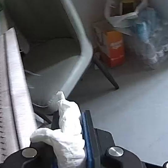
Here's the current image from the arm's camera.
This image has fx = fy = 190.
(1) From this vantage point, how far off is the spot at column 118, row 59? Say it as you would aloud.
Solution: One hundred twenty-five centimetres
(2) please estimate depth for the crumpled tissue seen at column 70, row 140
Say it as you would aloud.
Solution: Eight centimetres
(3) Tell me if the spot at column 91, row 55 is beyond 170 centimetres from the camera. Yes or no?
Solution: No
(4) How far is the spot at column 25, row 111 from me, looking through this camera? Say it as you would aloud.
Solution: Thirty-one centimetres
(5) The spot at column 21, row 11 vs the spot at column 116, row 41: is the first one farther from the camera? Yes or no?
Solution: No
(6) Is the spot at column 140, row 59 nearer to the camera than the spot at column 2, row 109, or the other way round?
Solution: The spot at column 2, row 109
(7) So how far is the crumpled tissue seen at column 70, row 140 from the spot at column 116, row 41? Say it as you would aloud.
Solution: One hundred fourteen centimetres
